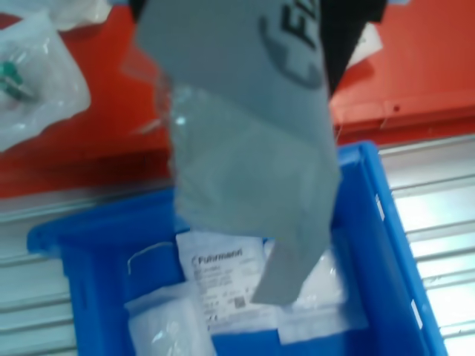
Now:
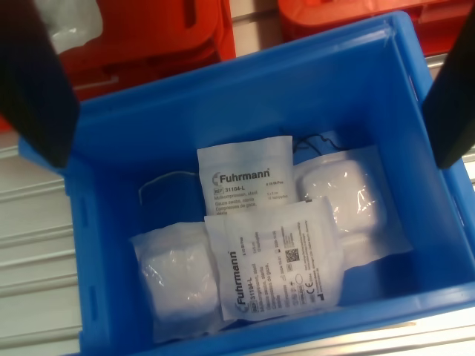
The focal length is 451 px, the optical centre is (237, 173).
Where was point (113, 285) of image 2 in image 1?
out of view
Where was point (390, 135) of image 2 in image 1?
[357, 228]
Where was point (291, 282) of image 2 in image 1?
out of view
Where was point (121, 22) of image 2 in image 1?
[108, 96]
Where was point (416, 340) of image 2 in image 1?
out of view
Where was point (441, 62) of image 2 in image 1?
[398, 151]
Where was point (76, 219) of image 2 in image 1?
[75, 302]
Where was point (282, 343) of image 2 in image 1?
out of view
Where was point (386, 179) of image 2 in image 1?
[352, 259]
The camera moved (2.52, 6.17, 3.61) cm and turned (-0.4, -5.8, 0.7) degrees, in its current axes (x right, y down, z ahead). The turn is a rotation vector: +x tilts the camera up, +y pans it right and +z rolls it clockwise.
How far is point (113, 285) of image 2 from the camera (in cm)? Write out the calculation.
Same point in image 1: out of view, so can't triangulate
Depth by eye ~ 30.0 cm
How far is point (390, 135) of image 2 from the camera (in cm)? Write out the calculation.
Same point in image 1: (357, 228)
Lens distortion: small
With the camera's turn undone = (357, 228) rotated by (0.4, 5.8, -0.7) degrees = (408, 225)
Shift in y = 225 - 135 = 90 px
Pixels from centre = 225 - 173 = 52 px
Depth = (focal length * move down - pixels from centre * move ahead) / shift = (451 * 6.17 - 52 * 3.61) / 90 = (2782.67 - 187.72) / 90 = 2594.95 / 90 = 28.8 cm
